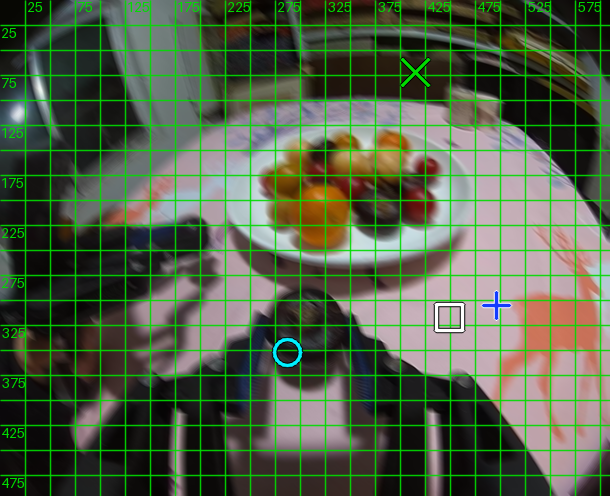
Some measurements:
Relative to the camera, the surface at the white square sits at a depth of 140 mm.
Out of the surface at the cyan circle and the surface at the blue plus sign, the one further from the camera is the surface at the blue plus sign.
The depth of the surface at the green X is 843 mm.
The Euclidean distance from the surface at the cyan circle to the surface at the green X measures 1403 mm.
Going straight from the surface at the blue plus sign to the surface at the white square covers 45 mm.
